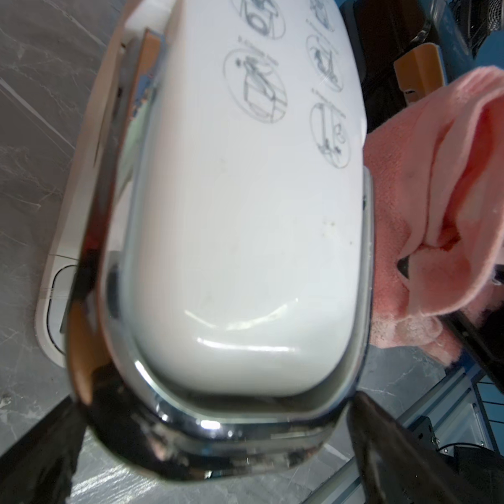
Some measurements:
the white coffee machine at <239, 245> in-plane TCP correction (centimeters; use signs: + is right and up) = +0.5, +5.6
